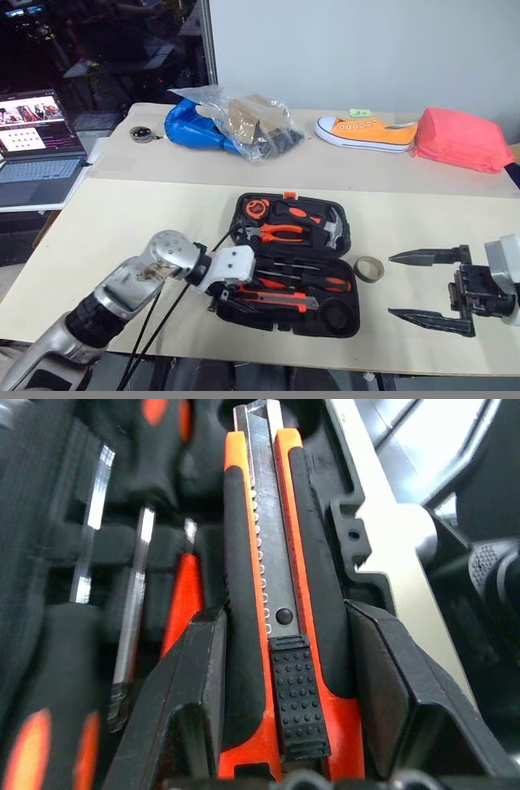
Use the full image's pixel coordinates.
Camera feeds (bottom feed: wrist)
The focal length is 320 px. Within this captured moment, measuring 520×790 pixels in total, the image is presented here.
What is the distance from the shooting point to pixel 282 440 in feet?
0.376

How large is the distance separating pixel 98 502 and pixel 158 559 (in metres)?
0.037

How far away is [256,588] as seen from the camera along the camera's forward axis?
3.62 inches

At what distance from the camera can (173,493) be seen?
0.133 meters

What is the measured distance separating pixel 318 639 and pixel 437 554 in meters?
0.252

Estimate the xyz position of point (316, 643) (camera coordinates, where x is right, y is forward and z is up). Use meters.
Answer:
(0.015, 0.085, -0.013)

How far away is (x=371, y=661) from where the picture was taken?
7.2 cm

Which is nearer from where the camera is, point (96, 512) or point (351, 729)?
point (351, 729)

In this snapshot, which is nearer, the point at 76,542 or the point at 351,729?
the point at 351,729

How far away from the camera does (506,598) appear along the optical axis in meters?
0.215

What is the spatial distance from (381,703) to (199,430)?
14.0 centimetres

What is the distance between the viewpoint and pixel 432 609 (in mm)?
138

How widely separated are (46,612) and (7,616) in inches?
0.42

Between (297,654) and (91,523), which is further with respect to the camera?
(91,523)

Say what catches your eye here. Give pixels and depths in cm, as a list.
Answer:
- orange-and-black utility knife (257, 546): 10.2 cm

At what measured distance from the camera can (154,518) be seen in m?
0.126

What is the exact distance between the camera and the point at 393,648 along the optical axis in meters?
0.066

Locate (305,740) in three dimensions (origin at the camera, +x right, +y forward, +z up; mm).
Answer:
(11, 75, -34)
